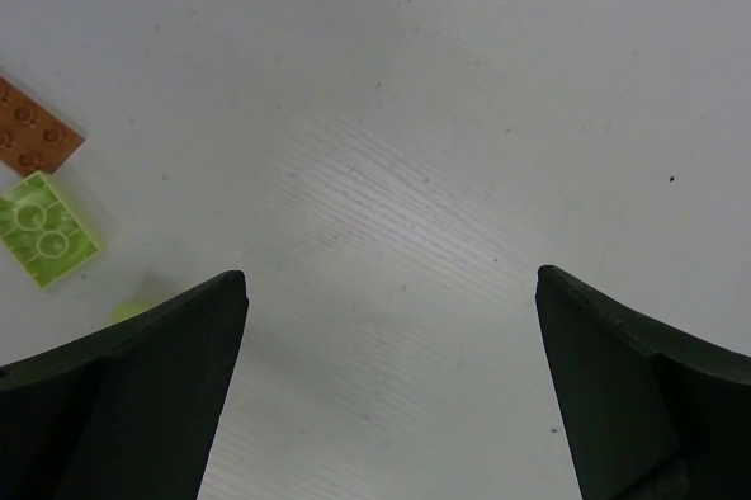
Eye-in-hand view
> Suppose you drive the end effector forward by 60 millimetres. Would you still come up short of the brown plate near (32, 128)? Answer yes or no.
yes
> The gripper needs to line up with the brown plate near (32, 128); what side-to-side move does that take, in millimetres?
left by 180 millimetres
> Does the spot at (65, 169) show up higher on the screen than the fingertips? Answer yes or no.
yes
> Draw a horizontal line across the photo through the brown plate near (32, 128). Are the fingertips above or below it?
below
